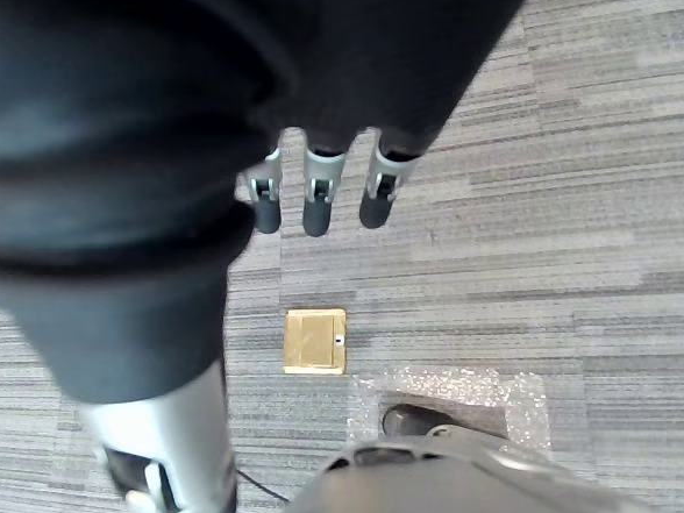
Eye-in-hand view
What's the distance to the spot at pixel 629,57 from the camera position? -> approx. 656 mm
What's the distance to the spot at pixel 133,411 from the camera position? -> approx. 65 mm
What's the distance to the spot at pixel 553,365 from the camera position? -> approx. 555 mm
